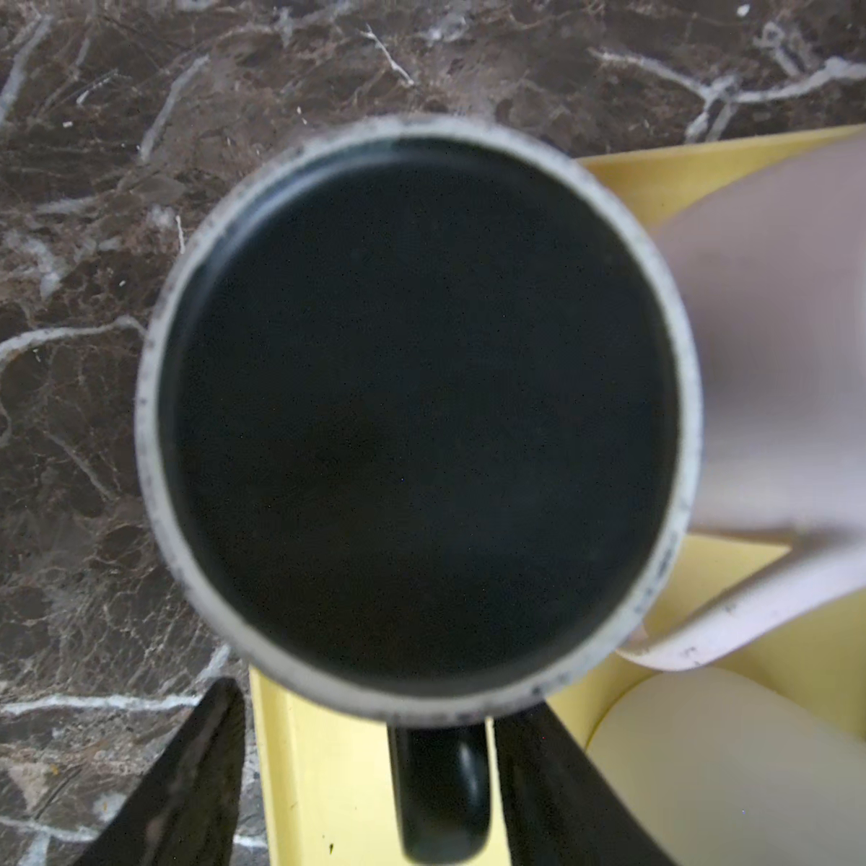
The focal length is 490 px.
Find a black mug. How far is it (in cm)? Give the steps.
Pixel: (419, 407)
Edges: (228, 196), (616, 646)
Size in pixels = √((616 - 228)² + (646 - 196)²) = 594 px
Actual size ≈ 7.9 cm
Distance from the camera = focal length × actual size / size in pixels = 490 × 7.9 / 594 = 6.5 cm
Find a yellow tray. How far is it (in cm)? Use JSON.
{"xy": [857, 665], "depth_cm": 16.6}
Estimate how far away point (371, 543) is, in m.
0.068
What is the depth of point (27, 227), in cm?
16.8
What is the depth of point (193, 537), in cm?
6.6
